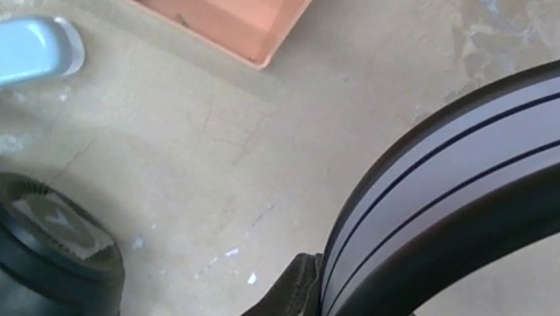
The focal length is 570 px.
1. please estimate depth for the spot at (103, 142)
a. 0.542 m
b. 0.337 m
b
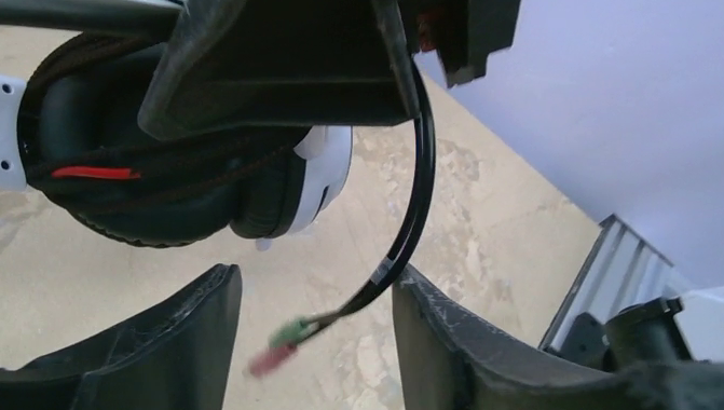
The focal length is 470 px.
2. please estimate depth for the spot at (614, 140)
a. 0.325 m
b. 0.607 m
b
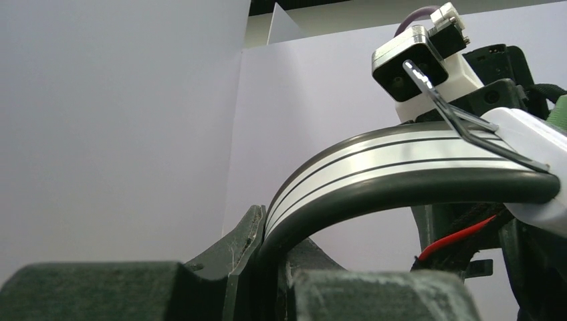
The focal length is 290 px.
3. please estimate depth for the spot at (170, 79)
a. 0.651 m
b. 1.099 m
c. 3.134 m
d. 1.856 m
a
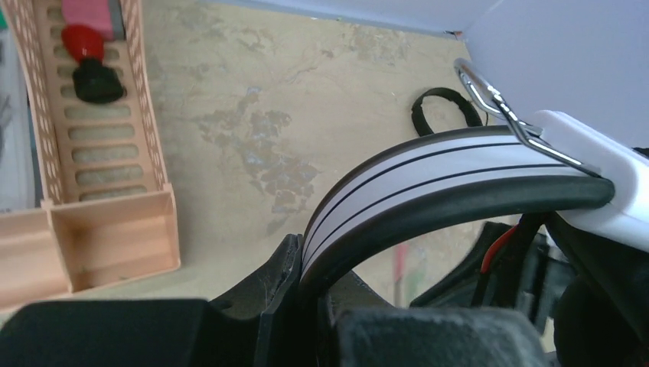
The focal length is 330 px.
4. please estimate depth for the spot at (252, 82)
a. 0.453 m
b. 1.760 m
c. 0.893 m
a
